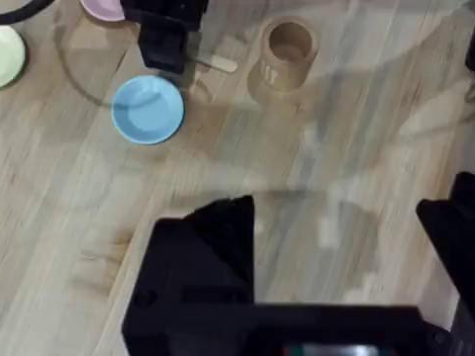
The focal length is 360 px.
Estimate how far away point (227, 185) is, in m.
0.402
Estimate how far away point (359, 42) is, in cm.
43.0
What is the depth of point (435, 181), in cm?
41.3
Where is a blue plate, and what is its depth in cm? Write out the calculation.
Pixel: (146, 105)
Edge pixels: (111, 109), (183, 109)
Apparent size = 183 - 111 = 72 px
Actual size ≈ 7.9 cm
Distance = focal length * actual size / apparent size = 360 * 7.9 / 72 = 39.5 cm
